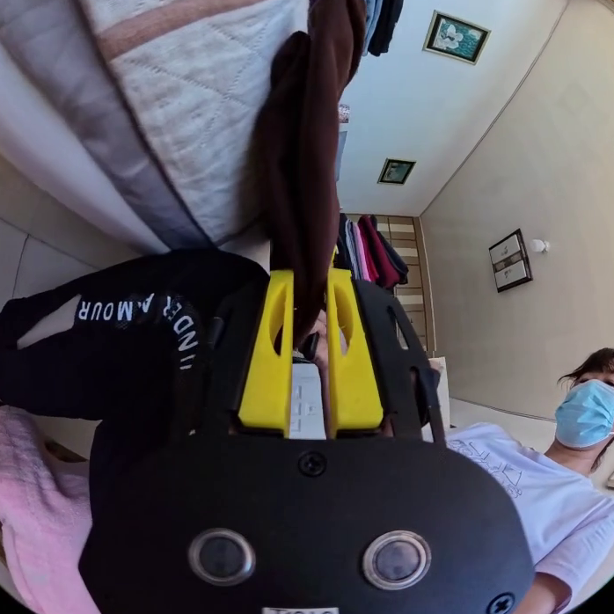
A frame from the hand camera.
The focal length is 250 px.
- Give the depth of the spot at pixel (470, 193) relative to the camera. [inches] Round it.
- Approximately 125 in.
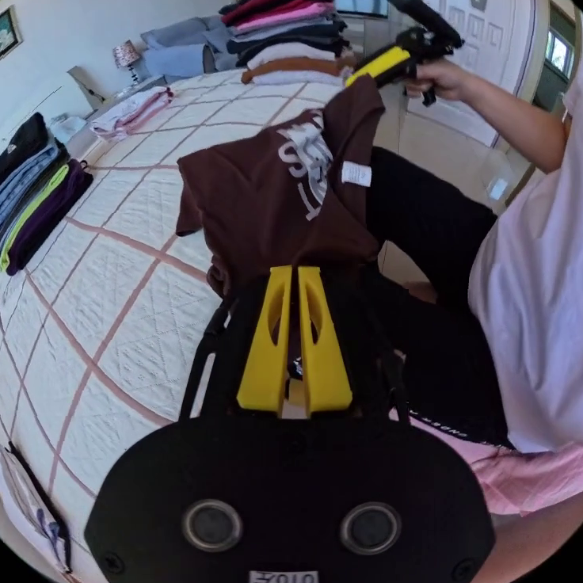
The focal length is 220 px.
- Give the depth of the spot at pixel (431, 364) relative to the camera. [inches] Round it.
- Approximately 11 in.
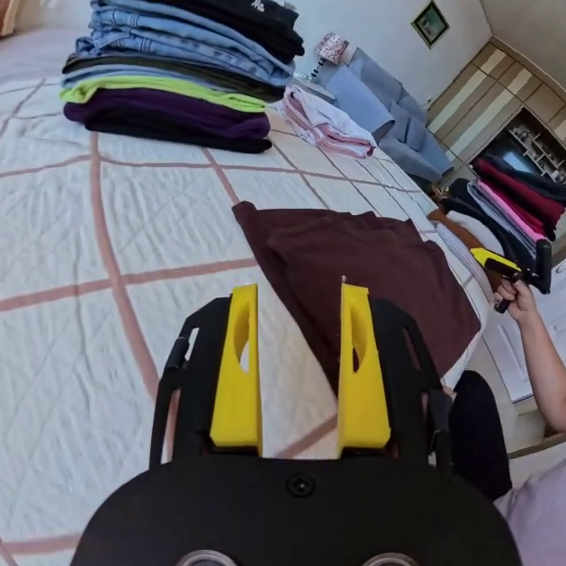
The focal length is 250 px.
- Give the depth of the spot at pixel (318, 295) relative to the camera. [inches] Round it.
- Approximately 13 in.
